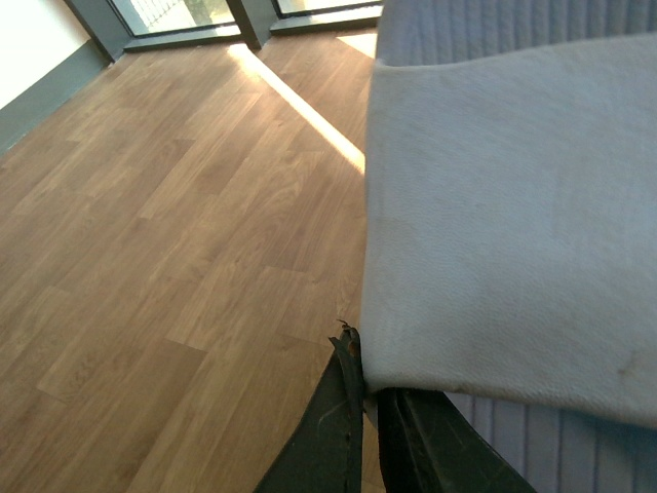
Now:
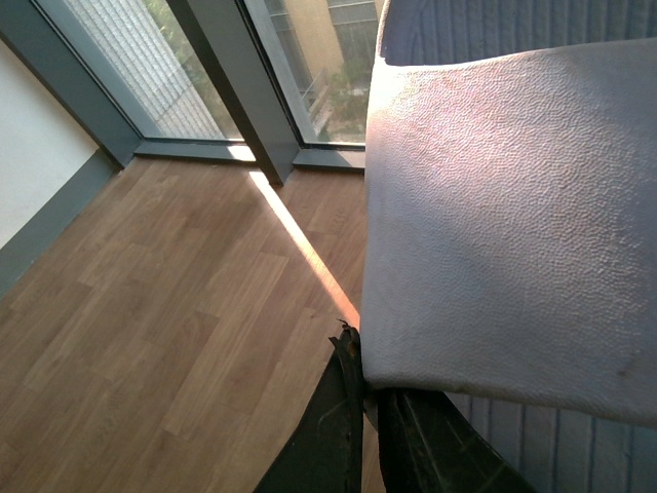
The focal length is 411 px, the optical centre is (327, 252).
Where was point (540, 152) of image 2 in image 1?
moved
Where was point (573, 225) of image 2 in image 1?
moved
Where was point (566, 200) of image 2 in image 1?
moved
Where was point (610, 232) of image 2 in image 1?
moved
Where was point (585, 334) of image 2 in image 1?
on the gripper
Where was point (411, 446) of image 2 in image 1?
on the gripper
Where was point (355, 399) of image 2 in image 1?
on the gripper
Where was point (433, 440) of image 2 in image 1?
on the gripper
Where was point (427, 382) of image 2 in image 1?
on the gripper
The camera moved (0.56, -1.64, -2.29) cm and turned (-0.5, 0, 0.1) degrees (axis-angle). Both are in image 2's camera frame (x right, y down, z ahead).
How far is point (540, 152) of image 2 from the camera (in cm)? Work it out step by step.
Same point in image 1: it moved, so can't triangulate
Depth: about 7.7 cm
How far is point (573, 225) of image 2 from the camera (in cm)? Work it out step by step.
Same point in image 1: it moved, so can't triangulate
Depth: about 7.1 cm
